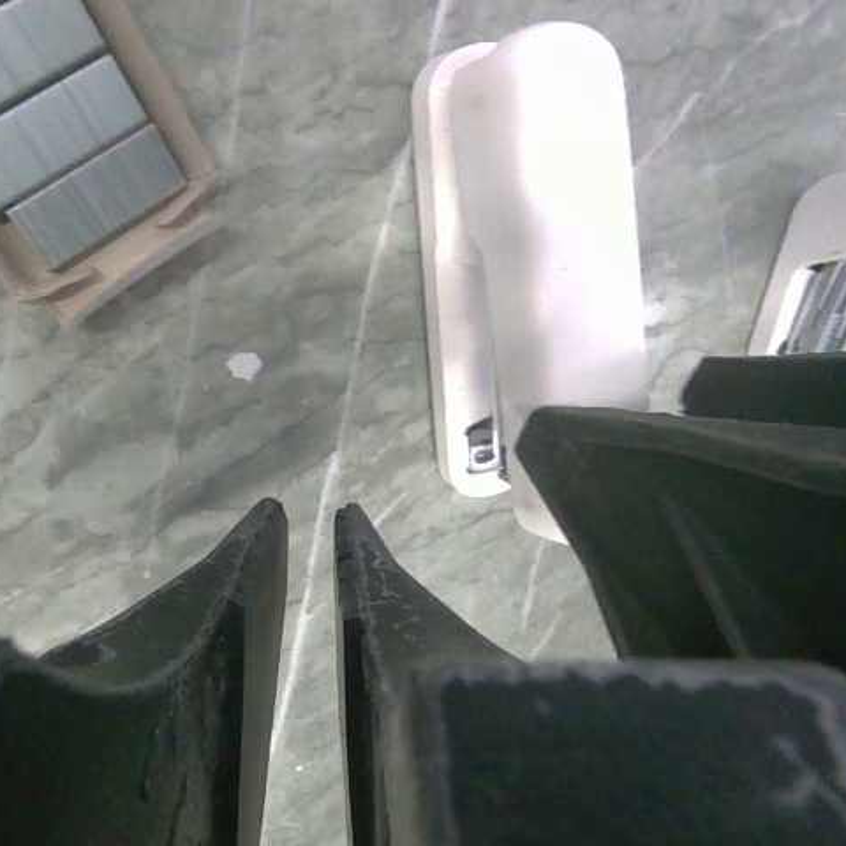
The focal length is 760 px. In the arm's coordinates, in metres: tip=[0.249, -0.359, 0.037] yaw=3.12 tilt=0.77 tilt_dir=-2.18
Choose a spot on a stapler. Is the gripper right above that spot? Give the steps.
Stapler: at (520, 101)
Going straight down, the gripper lands at: (250, 472)
Error right in the picture ≈ 0.039 m
Error up in the picture ≈ 0.078 m
Picture right, in the arm's axes = (cos(yaw), sin(yaw)) = (cos(3.12), sin(3.12)) = (-1.000, 0.022)
Picture up, in the arm's axes = (-sin(yaw), cos(yaw)) = (-0.022, -1.000)
Move = error right × picture right + error up × picture up = 0.039 × (-1.000, 0.022) + 0.078 × (-0.022, -1.000) = (-0.041, -0.077) m
New position = tip + move = (0.249, -0.359) + (-0.041, -0.077) = (0.208, -0.436) m
Distance to move = √((-0.041)² + (-0.077)²) = 0.087 m
Lined up (within 0.02 m)? 0.087 ≥ 0.02, so no
